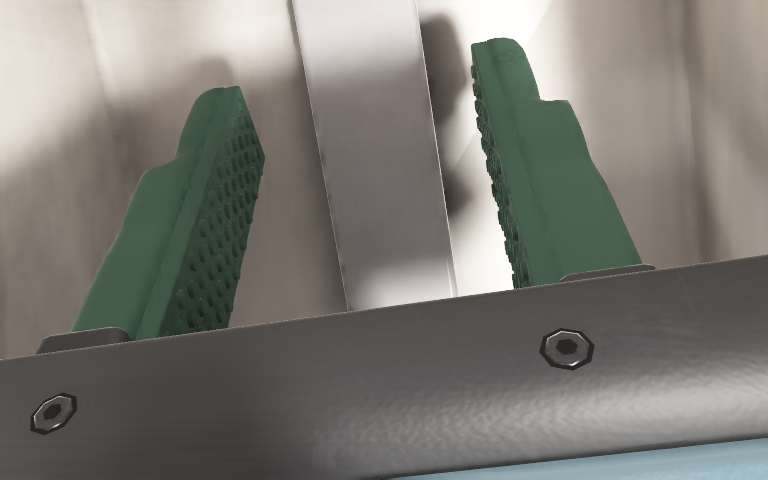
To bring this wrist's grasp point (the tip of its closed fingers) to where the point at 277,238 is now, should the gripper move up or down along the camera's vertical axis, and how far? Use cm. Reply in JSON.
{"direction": "down", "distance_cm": 3.0}

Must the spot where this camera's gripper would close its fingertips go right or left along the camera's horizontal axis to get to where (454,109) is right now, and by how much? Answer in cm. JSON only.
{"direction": "right", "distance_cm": 2.4}

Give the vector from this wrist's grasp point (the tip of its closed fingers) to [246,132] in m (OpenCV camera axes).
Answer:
(-0.025, 0.007, -0.004)

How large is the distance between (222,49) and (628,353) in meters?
0.152

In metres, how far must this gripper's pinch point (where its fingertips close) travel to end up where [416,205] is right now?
0.032

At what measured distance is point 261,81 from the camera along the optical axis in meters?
0.181

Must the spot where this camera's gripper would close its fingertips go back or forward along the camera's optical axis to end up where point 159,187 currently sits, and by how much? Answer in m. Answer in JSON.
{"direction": "back", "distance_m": 0.032}

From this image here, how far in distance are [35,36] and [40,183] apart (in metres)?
0.036

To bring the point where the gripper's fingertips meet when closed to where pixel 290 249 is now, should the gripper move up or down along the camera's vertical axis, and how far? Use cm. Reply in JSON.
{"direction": "down", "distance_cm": 3.4}

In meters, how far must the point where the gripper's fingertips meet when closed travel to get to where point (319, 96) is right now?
0.020

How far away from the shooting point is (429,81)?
17.8 cm

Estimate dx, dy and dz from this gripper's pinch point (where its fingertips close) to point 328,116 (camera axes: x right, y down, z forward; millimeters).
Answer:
(-9, 0, 17)

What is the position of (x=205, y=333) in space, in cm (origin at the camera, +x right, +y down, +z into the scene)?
(-1.9, 1.0, 7.1)

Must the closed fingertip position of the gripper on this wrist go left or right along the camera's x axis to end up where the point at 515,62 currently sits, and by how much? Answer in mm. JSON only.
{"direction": "right", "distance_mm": 31}

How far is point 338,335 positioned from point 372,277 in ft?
0.352

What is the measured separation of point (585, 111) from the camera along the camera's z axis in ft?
0.579

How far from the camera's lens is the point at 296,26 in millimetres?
178

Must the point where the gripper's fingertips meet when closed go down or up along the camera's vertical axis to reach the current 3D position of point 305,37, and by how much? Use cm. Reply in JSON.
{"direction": "up", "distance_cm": 1.9}

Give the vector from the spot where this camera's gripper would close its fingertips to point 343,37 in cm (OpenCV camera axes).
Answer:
(-0.5, -1.9, 1.2)

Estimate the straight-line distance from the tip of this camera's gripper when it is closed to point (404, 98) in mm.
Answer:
18
